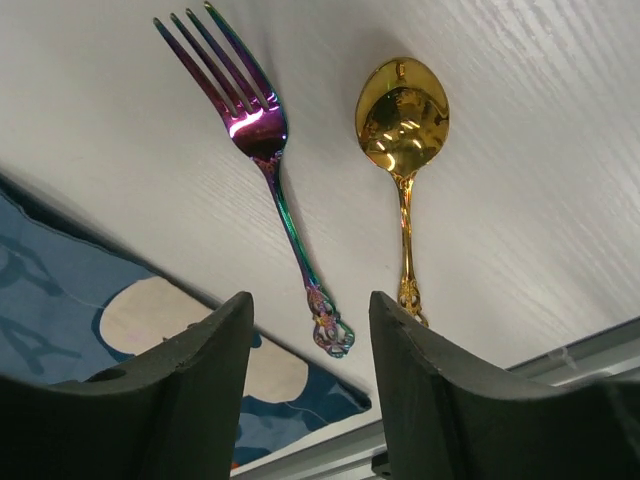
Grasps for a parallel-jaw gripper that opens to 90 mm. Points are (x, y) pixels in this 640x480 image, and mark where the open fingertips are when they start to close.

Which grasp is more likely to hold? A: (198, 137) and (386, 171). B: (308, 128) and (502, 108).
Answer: B

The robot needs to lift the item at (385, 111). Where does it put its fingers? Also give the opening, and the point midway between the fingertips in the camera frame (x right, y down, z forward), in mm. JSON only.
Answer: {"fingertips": [[297, 101], [493, 158]], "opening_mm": 80, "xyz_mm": [30, -44, 151]}

